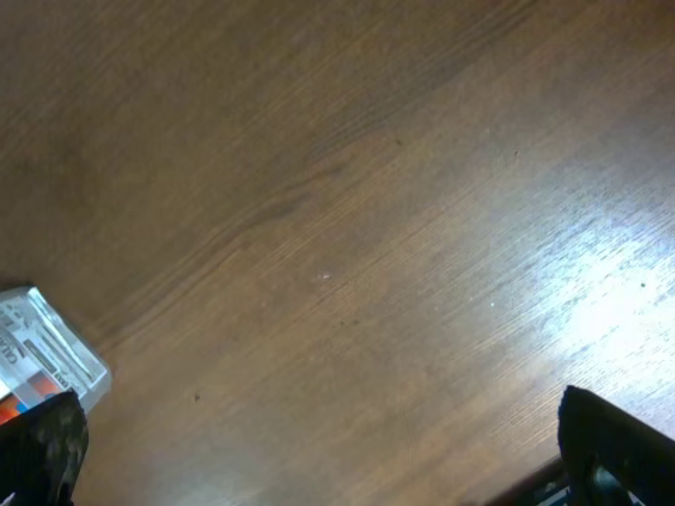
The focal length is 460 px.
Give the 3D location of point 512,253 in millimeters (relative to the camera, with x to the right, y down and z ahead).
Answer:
(138, 1, 373)

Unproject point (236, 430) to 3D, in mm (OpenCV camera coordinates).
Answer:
(-89, 156, 395)

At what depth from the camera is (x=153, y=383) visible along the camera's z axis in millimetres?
384

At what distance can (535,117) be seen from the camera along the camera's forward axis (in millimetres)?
353

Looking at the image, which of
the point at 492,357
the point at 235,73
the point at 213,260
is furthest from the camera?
the point at 492,357

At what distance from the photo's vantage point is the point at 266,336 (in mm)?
379

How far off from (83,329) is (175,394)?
96 mm

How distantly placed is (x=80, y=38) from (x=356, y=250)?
26.7cm

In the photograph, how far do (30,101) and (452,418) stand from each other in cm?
43.1

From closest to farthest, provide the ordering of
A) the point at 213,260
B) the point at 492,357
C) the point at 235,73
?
the point at 235,73 < the point at 213,260 < the point at 492,357

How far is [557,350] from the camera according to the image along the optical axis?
15.35 inches

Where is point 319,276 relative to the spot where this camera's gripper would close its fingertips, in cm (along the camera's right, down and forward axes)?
(-0.8, -1.6, 27.6)

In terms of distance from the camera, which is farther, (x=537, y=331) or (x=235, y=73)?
(x=537, y=331)

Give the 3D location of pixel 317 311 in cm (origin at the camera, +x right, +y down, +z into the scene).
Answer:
(-1.7, 4.8, 37.6)

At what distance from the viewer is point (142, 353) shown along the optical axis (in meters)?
0.379

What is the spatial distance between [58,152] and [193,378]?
21.5cm

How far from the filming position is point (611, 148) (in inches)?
14.15

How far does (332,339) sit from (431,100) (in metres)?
0.204

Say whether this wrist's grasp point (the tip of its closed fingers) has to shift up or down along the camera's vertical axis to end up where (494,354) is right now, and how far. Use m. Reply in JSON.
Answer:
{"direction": "down", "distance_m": 0.050}

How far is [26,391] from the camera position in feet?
0.945

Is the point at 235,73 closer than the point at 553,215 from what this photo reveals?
Yes

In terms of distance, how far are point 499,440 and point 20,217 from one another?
0.446 meters

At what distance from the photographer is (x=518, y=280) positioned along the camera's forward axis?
0.377 metres

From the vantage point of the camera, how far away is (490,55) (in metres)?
0.343

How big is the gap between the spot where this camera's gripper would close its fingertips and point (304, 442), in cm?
33.3

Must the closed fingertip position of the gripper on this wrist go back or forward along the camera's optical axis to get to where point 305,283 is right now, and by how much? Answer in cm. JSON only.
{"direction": "forward", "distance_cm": 27.7}

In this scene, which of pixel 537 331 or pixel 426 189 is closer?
pixel 426 189
